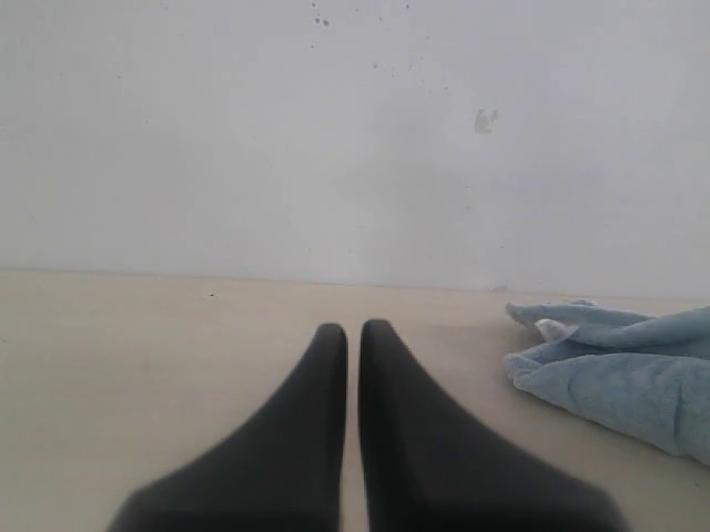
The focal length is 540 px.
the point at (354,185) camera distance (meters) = 0.648
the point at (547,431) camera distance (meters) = 0.464
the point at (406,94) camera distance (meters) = 0.611
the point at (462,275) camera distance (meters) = 0.713
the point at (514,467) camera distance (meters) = 0.063
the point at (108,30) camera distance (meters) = 0.557
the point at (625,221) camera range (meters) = 0.699
